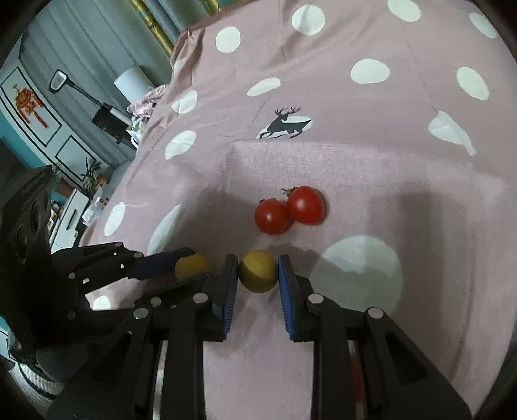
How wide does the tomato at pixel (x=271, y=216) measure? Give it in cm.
Roughly 2.7 centimeters
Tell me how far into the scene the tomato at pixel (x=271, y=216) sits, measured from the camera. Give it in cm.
Roughly 14.9 centimeters
